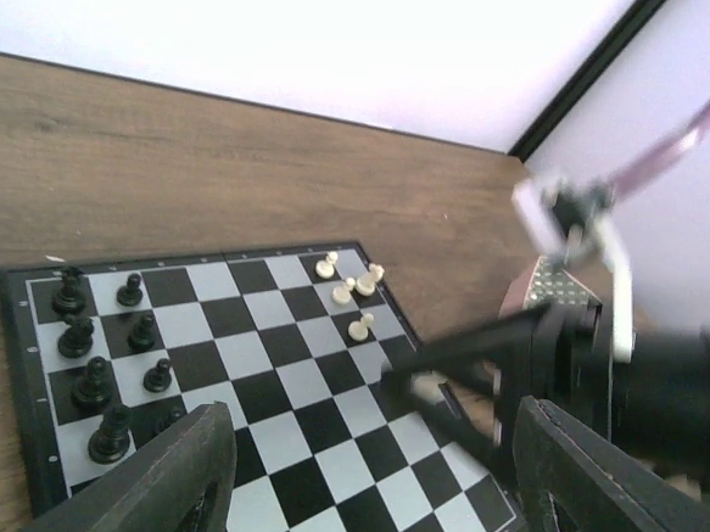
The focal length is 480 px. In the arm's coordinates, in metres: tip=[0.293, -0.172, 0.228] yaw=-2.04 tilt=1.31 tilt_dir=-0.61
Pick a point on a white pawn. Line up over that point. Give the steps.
White pawn: pixel (358, 328)
Going straight down, the gripper lands: below the picture
Offset right in the picture ≈ 0.087 m
Offset up in the picture ≈ 0.199 m
Picture right, in the arm's axes = (cos(yaw), sin(yaw)) = (cos(-2.04), sin(-2.04)) = (-0.452, -0.892)
Picture up, in the arm's axes = (-sin(yaw), cos(yaw)) = (0.892, -0.452)
Move = offset right * picture right + offset up * picture up = 0.087 * (-0.452, -0.892) + 0.199 * (0.892, -0.452) = (0.138, -0.168) m
Target = tip + move = (0.293, -0.172) + (0.138, -0.168) = (0.431, -0.340) m
Distance to move = sqrt(0.138^2 + (-0.168)^2) = 0.217 m
Lined up before moving (within 0.02 m)? 0.217 >= 0.02, so no
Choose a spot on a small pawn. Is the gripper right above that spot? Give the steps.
Small pawn: pixel (130, 294)
Going straight down, the gripper lands: below the picture
Offset right in the picture ≈ -0.076 m
Offset up in the picture ≈ 0.165 m
Picture right, in the arm's axes = (cos(yaw), sin(yaw)) = (cos(-2.04), sin(-2.04)) = (-0.452, -0.892)
Picture up, in the arm's axes = (-sin(yaw), cos(yaw)) = (0.892, -0.452)
Move = offset right * picture right + offset up * picture up = -0.076 * (-0.452, -0.892) + 0.165 * (0.892, -0.452) = (0.182, -0.007) m
Target = tip + move = (0.293, -0.172) + (0.182, -0.007) = (0.475, -0.179) m
Distance to move = sqrt(0.182^2 + (-0.007)^2) = 0.182 m
Lined up (within 0.02 m)? 0.182 >= 0.02, so no
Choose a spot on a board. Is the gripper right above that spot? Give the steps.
Board: pixel (252, 336)
Going straight down, the gripper lands: below the picture
Offset right in the picture ≈ 0.008 m
Offset up in the picture ≈ 0.166 m
Picture right, in the arm's axes = (cos(yaw), sin(yaw)) = (cos(-2.04), sin(-2.04)) = (-0.452, -0.892)
Picture up, in the arm's axes = (-sin(yaw), cos(yaw)) = (0.892, -0.452)
Move = offset right * picture right + offset up * picture up = 0.008 * (-0.452, -0.892) + 0.166 * (0.892, -0.452) = (0.144, -0.082) m
Target = tip + move = (0.293, -0.172) + (0.144, -0.082) = (0.437, -0.254) m
Distance to move = sqrt(0.144^2 + (-0.082)^2) = 0.166 m
Lined up (within 0.02 m)? 0.166 >= 0.02, so no
